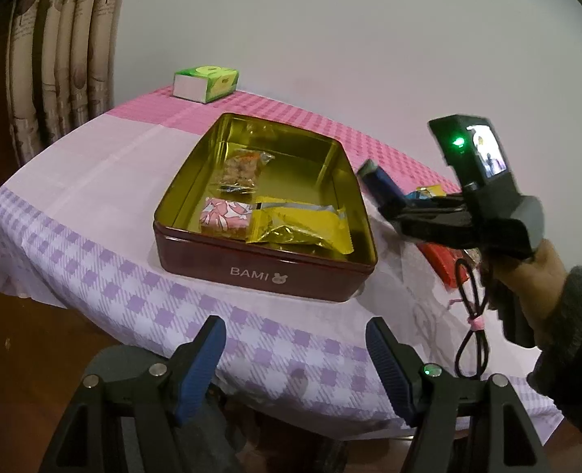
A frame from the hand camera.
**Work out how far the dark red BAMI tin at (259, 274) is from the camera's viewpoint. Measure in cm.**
18.7

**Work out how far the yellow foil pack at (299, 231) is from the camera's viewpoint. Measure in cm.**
22.9

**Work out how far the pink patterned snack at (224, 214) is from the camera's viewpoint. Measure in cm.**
21.4

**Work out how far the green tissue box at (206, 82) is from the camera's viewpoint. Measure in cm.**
42.1

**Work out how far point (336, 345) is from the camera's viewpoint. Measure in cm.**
18.6

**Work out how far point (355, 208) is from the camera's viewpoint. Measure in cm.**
25.3

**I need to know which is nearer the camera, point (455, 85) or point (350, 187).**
point (350, 187)

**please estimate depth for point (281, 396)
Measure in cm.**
15.0

